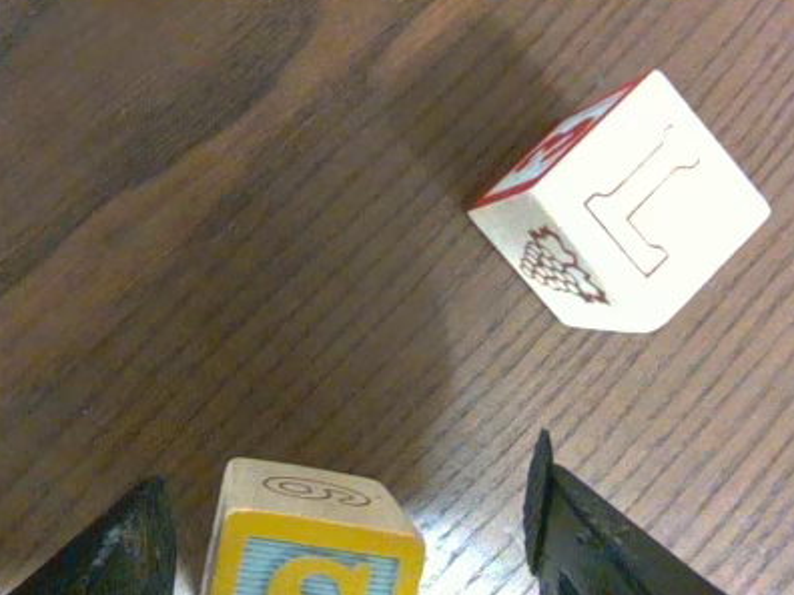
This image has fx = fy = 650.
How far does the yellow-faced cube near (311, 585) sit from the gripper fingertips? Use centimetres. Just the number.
0.8
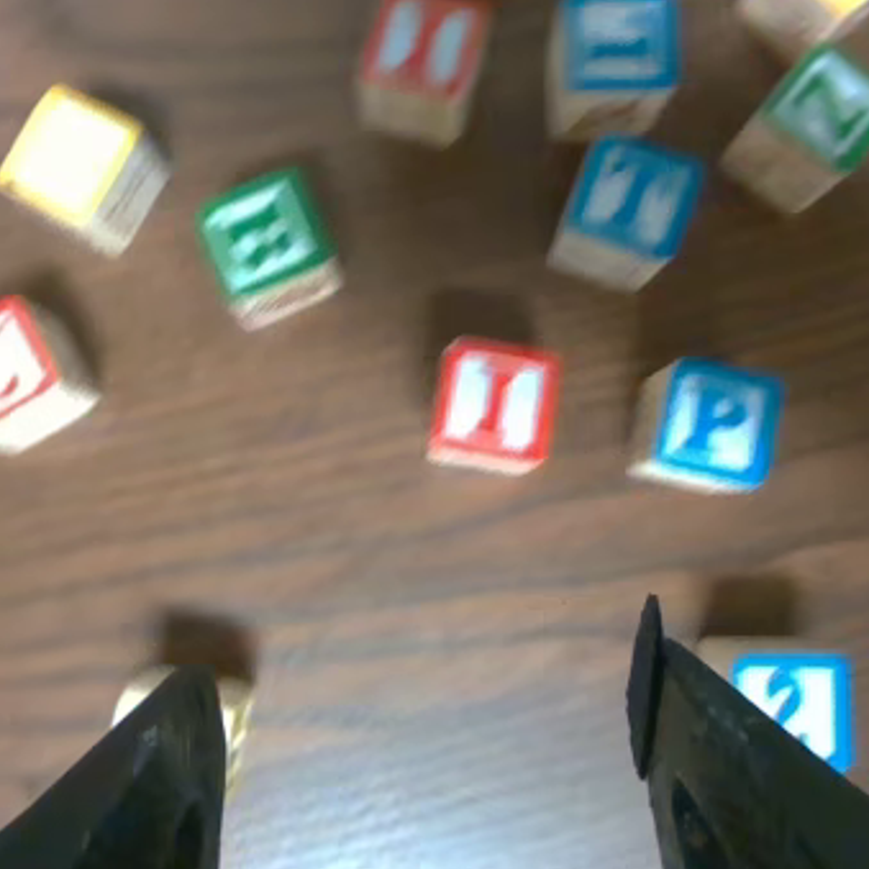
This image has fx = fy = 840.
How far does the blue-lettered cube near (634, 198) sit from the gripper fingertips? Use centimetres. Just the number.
17.5
